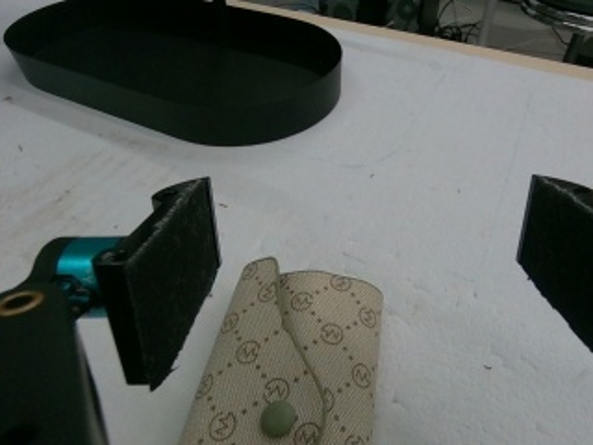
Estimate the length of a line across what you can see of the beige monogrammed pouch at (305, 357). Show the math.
Actual size ≈ 6.0 cm
Edge pixels: (214, 350), (376, 363)
Apparent size = √((376 − 214)² + (363 − 350)²) = 163 px
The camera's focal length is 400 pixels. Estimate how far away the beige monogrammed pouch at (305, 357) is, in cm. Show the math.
Distance from the camera = focal length × actual size ÷ apparent size = 400 × 6.0 ÷ 163 = 14.7 cm
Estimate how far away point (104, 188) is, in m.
0.239
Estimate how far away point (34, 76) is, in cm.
31.5
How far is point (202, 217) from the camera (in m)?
0.102
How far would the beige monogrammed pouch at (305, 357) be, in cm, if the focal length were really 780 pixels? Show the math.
Distance from the camera = focal length × actual size ÷ apparent size = 780 × 6.0 ÷ 163 = 28.7 cm
